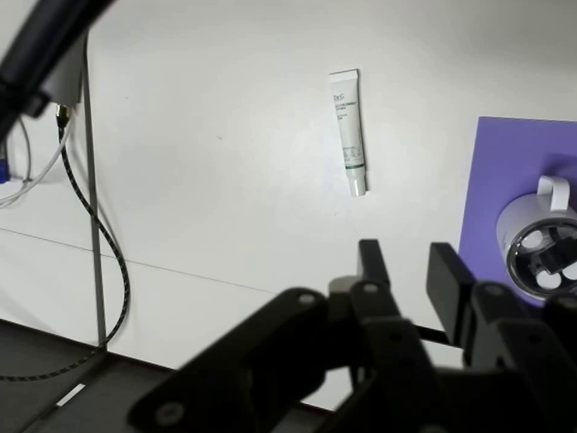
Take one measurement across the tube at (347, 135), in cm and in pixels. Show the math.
True size ≈ 14.3 cm
Opposite edges: (343, 71), (352, 196)
Apparent size = sqrt((352 - 343)^2 + (196 - 71)^2) = 125 px
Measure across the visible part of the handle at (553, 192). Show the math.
True size ≈ 3.2 cm
Opposite edges: (551, 211), (555, 177)
Apparent size = sqrt((555 - 551)^2 + (211 - 177)^2) = 34 px
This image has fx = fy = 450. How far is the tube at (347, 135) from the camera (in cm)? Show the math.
Distance = focal length * true size / apparent size = 450 * 14.3 / 125 = 51.5 cm
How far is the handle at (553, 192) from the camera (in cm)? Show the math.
Distance = focal length * true size / apparent size = 450 * 3.2 / 34 = 42.4 cm
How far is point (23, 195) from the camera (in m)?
0.676
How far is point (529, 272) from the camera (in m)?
0.434
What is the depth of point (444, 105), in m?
0.493
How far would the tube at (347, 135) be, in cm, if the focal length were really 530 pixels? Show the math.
Distance = focal length * true size / apparent size = 530 * 14.3 / 125 = 60.6 cm
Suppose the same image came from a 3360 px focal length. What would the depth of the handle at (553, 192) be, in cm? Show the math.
Distance = focal length * true size / apparent size = 3360 * 3.2 / 34 = 316.2 cm
